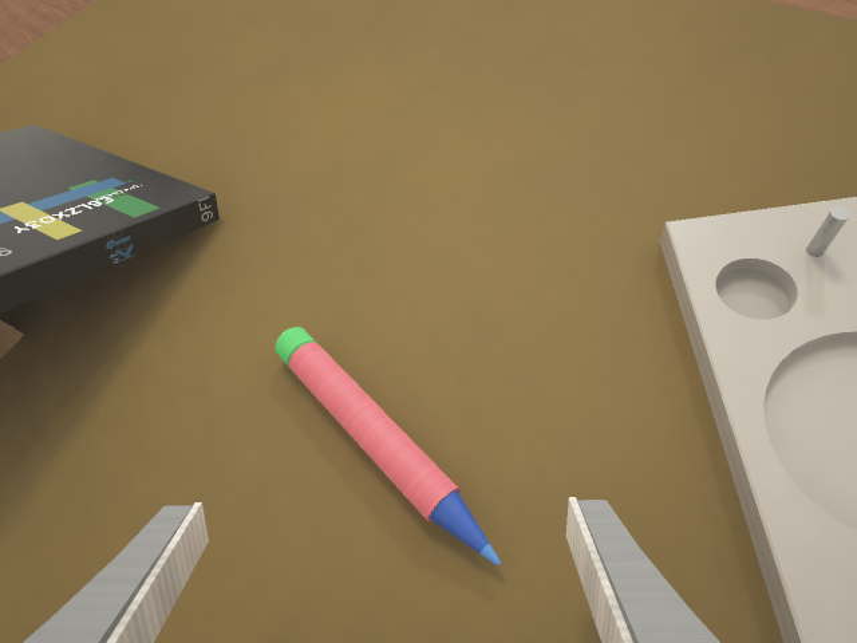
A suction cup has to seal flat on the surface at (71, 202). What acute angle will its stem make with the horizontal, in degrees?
Around 63 deg
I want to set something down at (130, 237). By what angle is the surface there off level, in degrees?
Around 90 deg
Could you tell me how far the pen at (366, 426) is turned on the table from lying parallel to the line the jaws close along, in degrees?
Around 48 deg
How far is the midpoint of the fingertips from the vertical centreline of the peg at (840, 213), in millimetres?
Around 129mm
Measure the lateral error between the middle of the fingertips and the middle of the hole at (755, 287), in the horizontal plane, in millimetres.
Around 109mm
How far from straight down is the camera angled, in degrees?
Around 32 deg
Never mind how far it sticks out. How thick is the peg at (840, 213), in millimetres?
Around 4mm
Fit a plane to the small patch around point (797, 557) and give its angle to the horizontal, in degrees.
Around 0 deg
